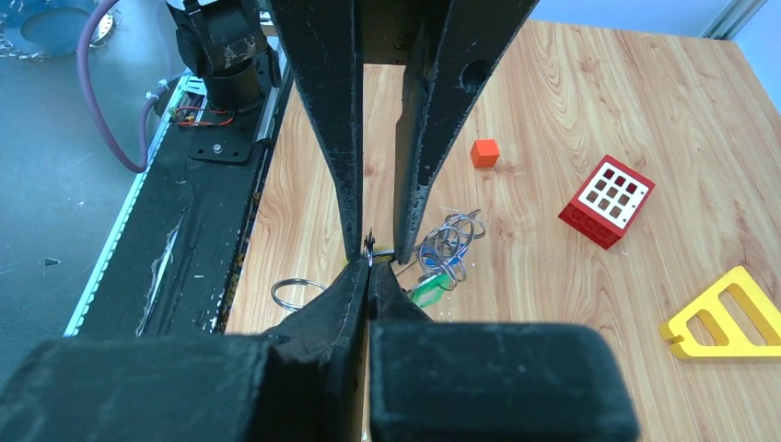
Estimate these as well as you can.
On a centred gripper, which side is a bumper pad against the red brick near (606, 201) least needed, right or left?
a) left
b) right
a
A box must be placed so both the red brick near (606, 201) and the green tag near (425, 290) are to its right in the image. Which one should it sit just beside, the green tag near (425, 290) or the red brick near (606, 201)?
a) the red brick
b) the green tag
b
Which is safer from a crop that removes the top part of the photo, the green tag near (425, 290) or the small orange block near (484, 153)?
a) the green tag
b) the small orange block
a
